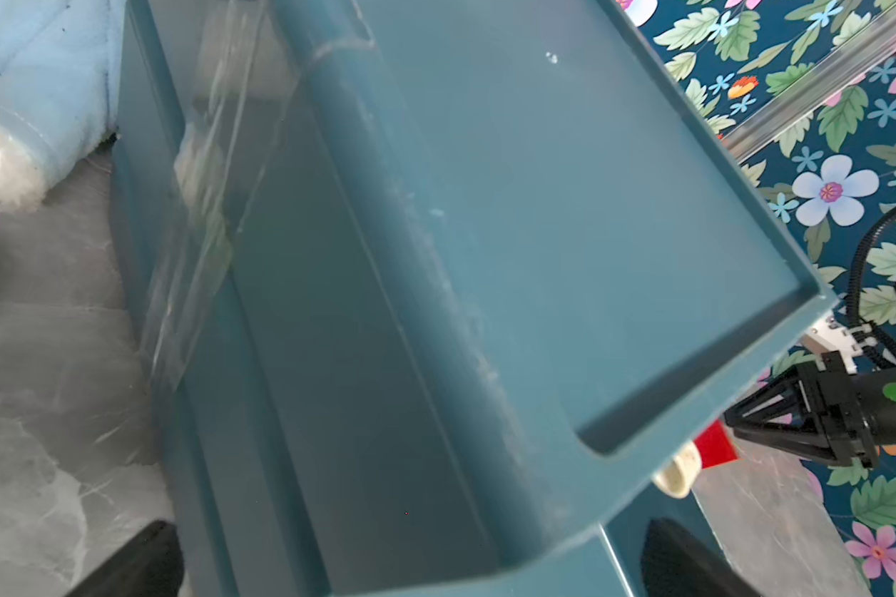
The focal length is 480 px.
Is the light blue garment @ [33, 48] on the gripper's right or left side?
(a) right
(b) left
(b)
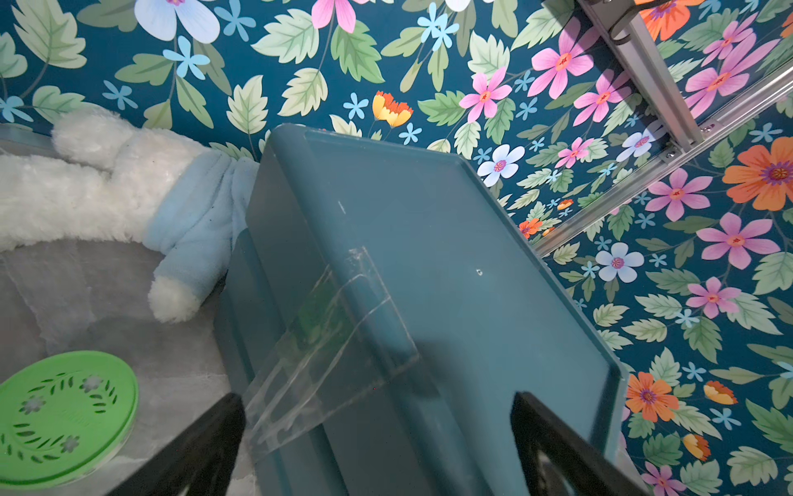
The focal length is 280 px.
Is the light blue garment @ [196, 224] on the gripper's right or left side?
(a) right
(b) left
(b)
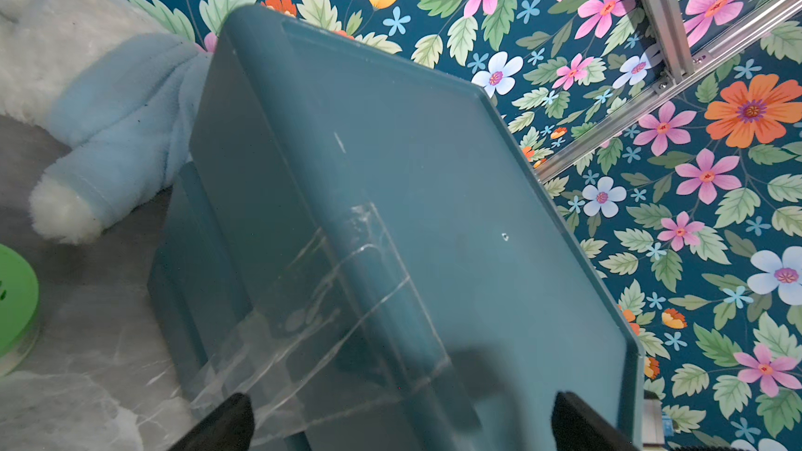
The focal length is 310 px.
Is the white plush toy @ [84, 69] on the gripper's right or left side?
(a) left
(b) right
(a)
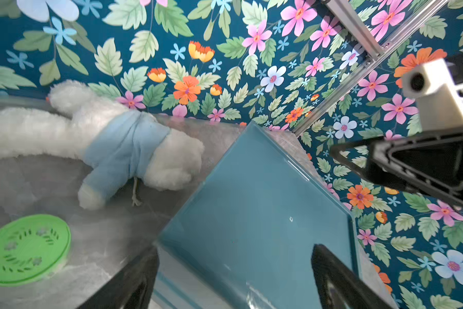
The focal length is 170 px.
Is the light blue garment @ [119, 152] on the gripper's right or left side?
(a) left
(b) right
(a)
